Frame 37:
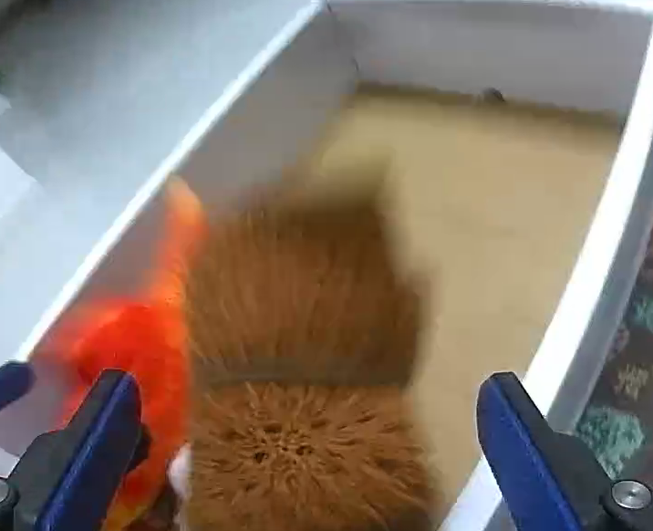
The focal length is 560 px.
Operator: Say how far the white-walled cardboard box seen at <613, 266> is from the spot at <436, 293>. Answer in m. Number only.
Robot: 0.149
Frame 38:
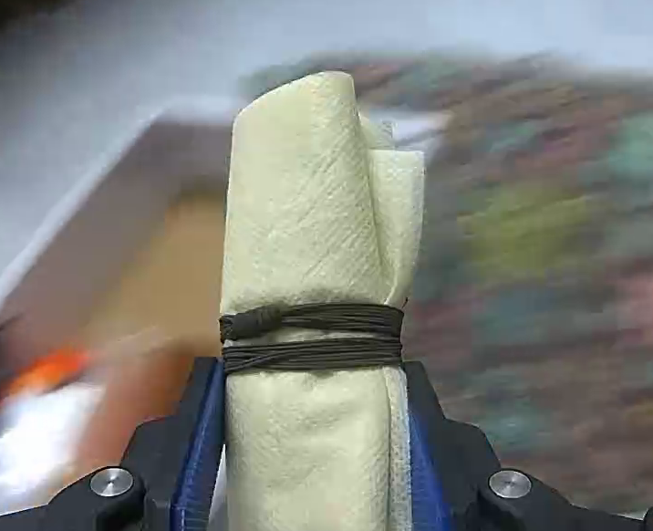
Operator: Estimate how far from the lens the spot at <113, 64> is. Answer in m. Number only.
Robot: 2.399
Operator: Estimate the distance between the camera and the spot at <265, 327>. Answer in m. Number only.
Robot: 0.116
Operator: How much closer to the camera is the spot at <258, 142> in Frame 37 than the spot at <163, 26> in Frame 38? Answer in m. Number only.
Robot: 2.015
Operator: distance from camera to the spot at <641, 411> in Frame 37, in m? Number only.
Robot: 0.259
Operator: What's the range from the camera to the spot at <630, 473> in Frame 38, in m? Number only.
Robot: 0.283
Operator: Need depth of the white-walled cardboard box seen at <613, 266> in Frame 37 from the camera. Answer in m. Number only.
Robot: 0.214
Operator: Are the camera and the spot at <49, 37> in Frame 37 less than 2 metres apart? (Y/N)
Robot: N
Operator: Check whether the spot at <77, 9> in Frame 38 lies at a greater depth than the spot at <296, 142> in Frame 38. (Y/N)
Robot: Y
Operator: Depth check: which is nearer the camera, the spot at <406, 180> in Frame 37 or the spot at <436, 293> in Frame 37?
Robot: spot at <436, 293> in Frame 37
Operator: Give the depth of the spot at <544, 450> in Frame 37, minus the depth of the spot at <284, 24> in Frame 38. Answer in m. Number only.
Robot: -1.945
